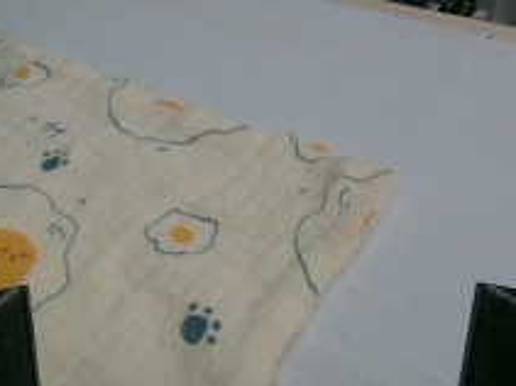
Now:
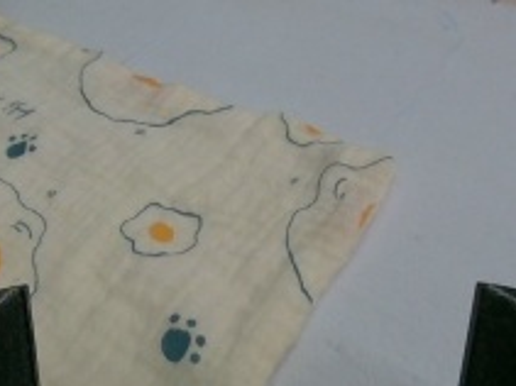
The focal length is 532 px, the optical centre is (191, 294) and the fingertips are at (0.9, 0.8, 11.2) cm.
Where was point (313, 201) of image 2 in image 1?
[320, 209]
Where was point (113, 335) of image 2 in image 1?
[138, 321]
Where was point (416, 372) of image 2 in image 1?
[413, 357]
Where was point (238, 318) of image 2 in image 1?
[250, 307]
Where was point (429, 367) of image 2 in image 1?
[425, 354]
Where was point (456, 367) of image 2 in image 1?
[455, 362]
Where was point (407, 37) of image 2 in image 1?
[407, 68]
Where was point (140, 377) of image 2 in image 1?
[162, 356]
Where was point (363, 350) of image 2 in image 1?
[364, 337]
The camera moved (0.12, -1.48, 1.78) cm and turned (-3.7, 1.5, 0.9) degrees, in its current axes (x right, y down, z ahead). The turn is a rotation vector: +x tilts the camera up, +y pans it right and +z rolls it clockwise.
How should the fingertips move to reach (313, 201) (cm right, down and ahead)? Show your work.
In image 1: (320, 209)
Lens distortion: small
Corrected for the turn = (320, 209) rotated by (3.7, -1.5, -0.9) degrees = (305, 172)
Parallax in y = 172 - 201 = -29 px
Pixels from centre = 172 - 294 = -122 px
Depth = (focal length × move down - pixels from centre × move ahead) / parallax = (532 × (-1.48) - (-122) × 1.78) / (-29) = (-787.36 - (-217.16)) / (-29) = -570.2 / (-29) = 19.7 cm
Right of the camera = (x - centre x) × depth / focal length = (313 - 191) × 19.7 / 532 = 4.5 cm
Down from the camera = (y - centre y) × depth / focal length = (201 - 294) × 19.7 / 532 = -3.4 cm
From the fingertips = (right, down, depth) - fingertips = (4.5, -3.4, 19.7) - (0.9, 0.8, 11.2) = (3.6, -4.2, 8.5) cm
Between the fingers? no
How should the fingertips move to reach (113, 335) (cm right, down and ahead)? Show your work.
In image 1: (138, 321)
Lens distortion: small
Corrected for the turn = (138, 321) rotated by (3.7, -1.5, -0.9) degrees = (124, 288)
Parallax in y = 288 - 335 = -47 px
Pixels from centre = 288 - 294 = -6 px
Depth = (focal length × move down - pixels from centre × move ahead) / parallax = (532 × (-1.48) - (-6) × 1.78) / (-47) = (-787.36 - (-10.68)) / (-47) = -776.68 / (-47) = 16.5 cm
Right of the camera = (x - centre x) × depth / focal length = (113 - 191) × 16.5 / 532 = -2.4 cm
Down from the camera = (y - centre y) × depth / focal length = (335 - 294) × 16.5 / 532 = 1.3 cm
From the fingertips = (right, down, depth) - fingertips = (-2.4, 1.3, 16.5) - (0.9, 0.8, 11.2) = (-3.3, 0.5, 5.3) cm
Between the fingers? no
